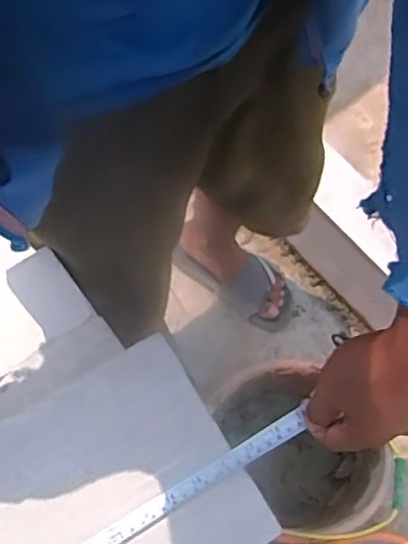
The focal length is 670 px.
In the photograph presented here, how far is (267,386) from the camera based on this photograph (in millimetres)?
1154

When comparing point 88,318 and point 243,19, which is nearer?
point 243,19

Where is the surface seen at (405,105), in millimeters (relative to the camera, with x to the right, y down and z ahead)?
(103, -84, 352)

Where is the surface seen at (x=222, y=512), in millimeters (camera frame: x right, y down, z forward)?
(15, 195, 522)

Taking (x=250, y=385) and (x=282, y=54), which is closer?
(x=282, y=54)

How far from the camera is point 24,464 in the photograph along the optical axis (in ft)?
1.76

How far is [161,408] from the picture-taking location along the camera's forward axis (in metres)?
0.55

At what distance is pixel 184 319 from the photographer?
1374mm

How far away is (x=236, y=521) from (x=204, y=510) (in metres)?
0.03

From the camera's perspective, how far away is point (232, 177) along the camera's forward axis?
2.750 feet

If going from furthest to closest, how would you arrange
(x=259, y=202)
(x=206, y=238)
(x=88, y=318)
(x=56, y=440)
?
1. (x=206, y=238)
2. (x=259, y=202)
3. (x=88, y=318)
4. (x=56, y=440)

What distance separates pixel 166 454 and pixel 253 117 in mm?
360

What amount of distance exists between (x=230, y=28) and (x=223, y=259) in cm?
87.9

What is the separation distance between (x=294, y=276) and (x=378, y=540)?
58.2cm

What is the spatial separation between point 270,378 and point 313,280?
32.1 centimetres

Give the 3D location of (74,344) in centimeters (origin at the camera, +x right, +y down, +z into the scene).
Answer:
(-13.3, 7.5, 68.2)

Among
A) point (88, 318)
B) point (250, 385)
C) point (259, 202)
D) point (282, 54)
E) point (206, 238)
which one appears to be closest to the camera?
point (282, 54)

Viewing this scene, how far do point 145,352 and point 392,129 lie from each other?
0.950 ft

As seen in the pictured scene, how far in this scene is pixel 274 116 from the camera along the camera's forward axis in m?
0.71

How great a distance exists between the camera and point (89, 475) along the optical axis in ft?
1.74

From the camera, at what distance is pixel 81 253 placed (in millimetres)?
674

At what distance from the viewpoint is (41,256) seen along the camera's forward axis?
71.9 cm

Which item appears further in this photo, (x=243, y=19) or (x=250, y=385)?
(x=250, y=385)
